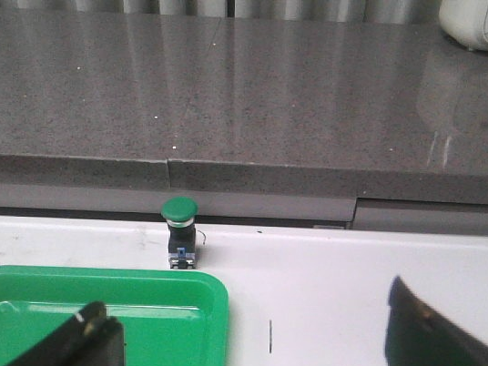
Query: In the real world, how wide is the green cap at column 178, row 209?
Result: 4 centimeters
